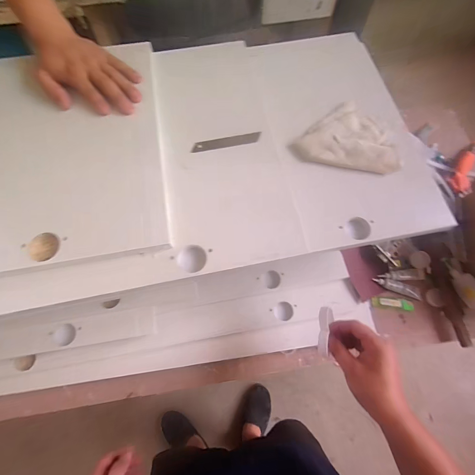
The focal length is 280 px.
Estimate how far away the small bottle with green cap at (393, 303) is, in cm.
58.9
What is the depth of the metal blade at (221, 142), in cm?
42.1
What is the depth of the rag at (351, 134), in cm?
45.3
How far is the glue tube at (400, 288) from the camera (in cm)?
59.6
